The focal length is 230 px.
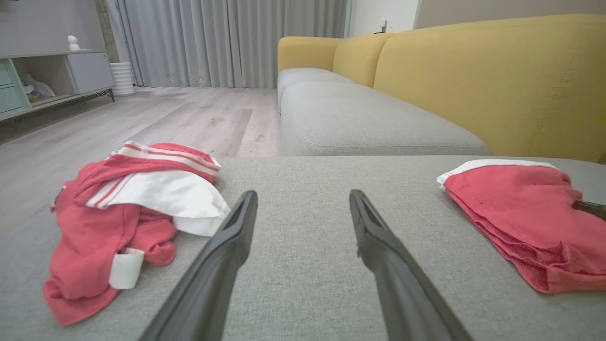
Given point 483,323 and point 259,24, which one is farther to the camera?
point 259,24

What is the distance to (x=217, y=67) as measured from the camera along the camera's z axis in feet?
10.706

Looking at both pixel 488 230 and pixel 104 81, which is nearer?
pixel 488 230

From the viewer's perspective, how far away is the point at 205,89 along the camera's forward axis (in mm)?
3151

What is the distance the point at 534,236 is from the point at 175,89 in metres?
3.746

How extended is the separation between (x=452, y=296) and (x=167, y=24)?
13.078 feet

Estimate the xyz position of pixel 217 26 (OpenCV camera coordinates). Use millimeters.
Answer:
(-1146, -2058, 3030)

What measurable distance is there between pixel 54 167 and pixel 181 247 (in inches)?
58.33

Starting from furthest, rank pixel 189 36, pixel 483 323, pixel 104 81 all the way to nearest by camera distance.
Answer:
pixel 189 36 → pixel 104 81 → pixel 483 323

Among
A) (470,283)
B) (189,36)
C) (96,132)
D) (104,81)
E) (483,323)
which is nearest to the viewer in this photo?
(483,323)

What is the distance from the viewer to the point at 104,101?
7.778 feet

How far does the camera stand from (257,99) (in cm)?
267.0

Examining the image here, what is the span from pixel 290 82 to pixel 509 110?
49.08 inches

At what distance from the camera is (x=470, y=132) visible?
27.65 inches

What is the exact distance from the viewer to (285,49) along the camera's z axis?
2542mm

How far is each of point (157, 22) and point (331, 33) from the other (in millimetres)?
2327

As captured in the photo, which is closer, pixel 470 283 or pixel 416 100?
pixel 470 283

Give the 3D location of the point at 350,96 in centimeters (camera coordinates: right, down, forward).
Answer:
(19.9, -35.8, 98.5)

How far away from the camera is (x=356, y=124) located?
25.64 inches

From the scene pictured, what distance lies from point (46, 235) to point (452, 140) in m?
0.804

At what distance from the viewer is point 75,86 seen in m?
1.852

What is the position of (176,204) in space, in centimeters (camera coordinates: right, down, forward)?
(-11.8, 2.3, 21.4)

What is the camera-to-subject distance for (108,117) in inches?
73.96
